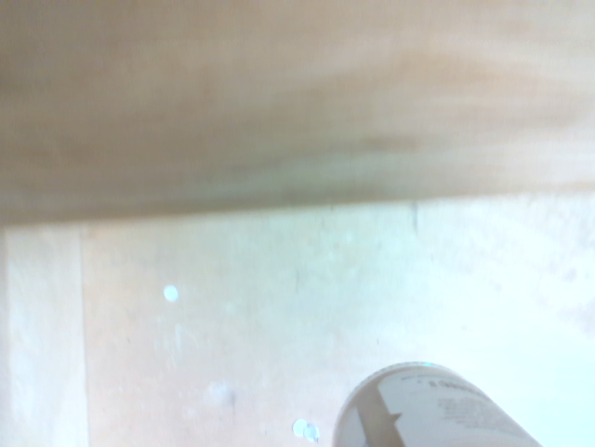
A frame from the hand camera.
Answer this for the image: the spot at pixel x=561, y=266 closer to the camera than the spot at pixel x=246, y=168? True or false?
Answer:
False
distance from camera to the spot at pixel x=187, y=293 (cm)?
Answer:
Approximately 34.4 cm
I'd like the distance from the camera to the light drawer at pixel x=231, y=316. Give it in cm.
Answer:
Approximately 34.3 cm
